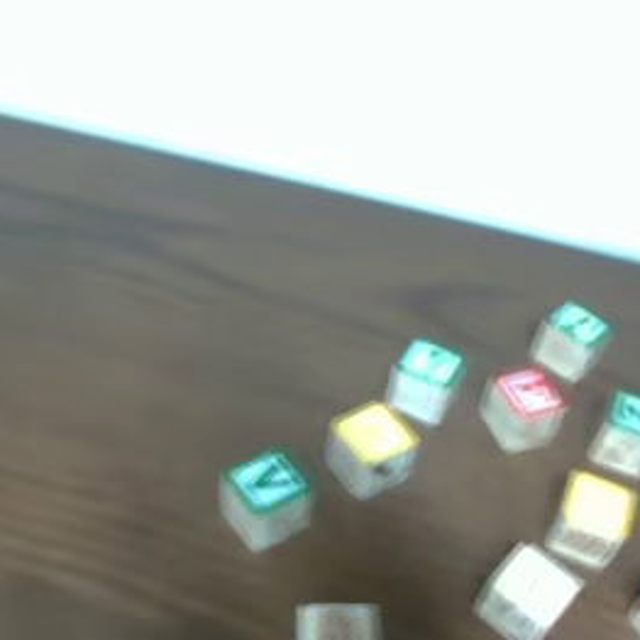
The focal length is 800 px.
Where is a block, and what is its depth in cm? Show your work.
Position in the image: (265, 489)
Edge pixels: (226, 520), (307, 479)
Size in the image = sqrt((307 - 226)^2 + (520 - 479)^2) = 91 px
True size: about 4.4 cm
Depth = focal length * true size / size in the image = 800 * 4.4 / 91 = 38.7 cm
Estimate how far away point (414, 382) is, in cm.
42.5
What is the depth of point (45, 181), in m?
0.540
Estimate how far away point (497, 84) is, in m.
0.499
